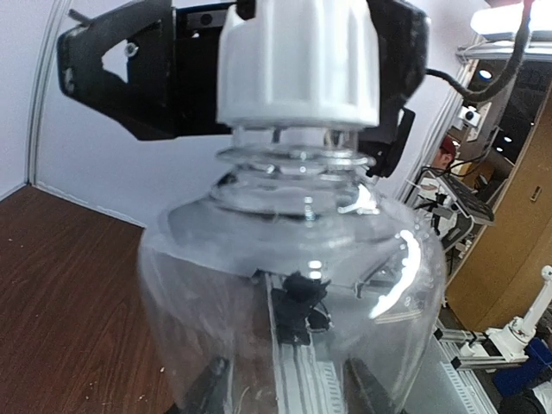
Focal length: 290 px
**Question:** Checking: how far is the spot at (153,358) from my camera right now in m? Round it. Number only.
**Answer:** 0.38

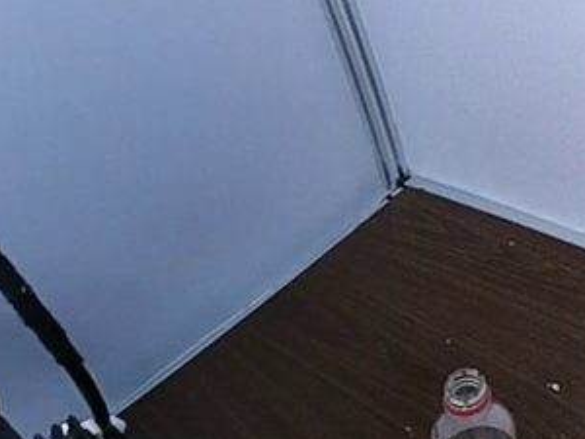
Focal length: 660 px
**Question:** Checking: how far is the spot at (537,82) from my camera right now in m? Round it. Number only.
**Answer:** 0.65

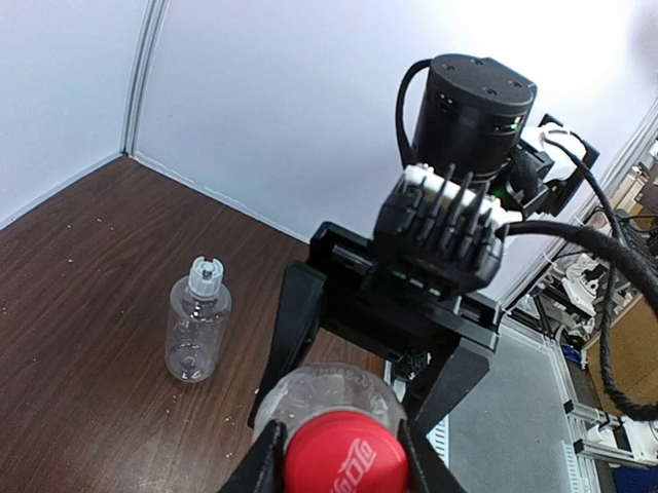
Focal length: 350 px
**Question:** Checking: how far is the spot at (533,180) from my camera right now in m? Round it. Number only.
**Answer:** 0.23

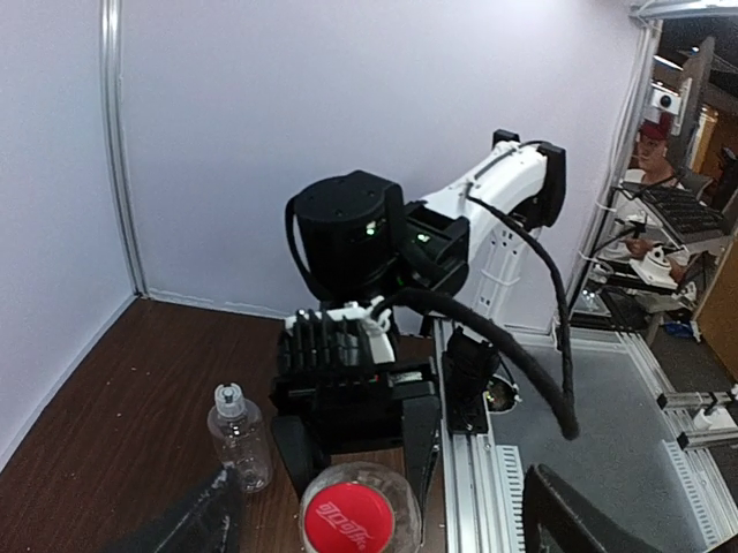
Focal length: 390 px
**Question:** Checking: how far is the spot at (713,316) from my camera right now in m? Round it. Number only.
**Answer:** 2.13

